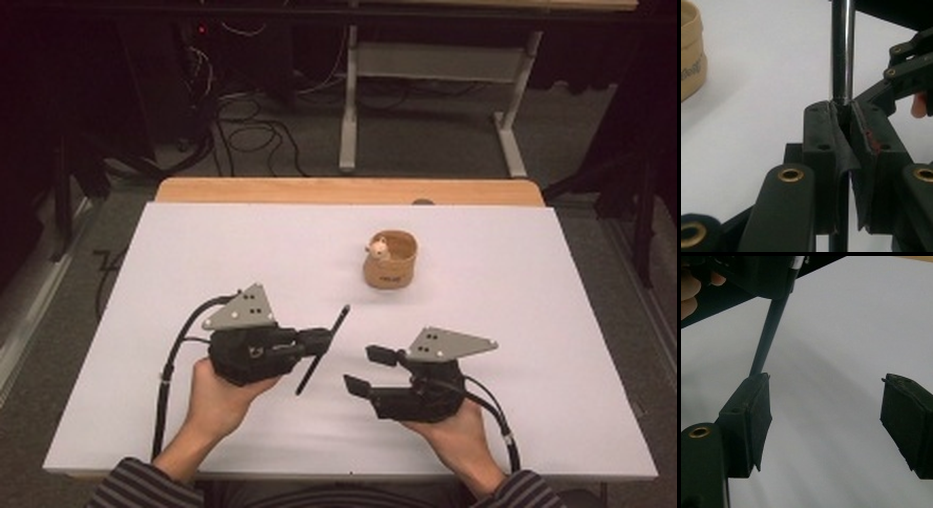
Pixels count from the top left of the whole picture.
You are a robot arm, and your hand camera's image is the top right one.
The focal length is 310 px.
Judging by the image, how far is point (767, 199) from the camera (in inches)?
2.49

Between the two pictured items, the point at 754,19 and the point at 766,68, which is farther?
the point at 754,19

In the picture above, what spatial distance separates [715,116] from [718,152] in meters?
0.046

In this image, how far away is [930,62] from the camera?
17.8 cm

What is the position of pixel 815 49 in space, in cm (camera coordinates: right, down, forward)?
(1.1, -10.3, 41.0)

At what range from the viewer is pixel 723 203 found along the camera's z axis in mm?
237

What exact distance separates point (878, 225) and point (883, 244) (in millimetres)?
170

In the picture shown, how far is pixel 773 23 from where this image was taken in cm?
44.4

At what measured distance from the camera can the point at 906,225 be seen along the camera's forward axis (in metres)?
0.071

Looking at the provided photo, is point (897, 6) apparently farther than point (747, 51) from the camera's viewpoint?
Yes

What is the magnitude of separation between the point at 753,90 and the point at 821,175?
269 millimetres

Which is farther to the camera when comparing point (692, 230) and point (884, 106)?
point (884, 106)

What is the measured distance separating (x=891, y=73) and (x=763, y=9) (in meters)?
0.349

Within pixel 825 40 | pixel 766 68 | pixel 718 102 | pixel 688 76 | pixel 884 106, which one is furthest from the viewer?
pixel 825 40

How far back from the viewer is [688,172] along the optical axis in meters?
0.252

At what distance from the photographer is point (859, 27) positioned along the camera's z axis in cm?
47.6

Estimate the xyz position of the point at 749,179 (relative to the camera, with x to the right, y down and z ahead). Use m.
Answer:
(-0.048, 0.044, 0.255)

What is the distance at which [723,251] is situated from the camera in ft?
0.191

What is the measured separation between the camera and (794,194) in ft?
0.210

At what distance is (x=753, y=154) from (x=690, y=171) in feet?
0.177

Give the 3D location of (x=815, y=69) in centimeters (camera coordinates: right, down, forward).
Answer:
(1.1, -7.0, 37.8)

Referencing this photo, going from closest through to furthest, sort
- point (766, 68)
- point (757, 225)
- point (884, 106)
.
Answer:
1. point (757, 225)
2. point (884, 106)
3. point (766, 68)
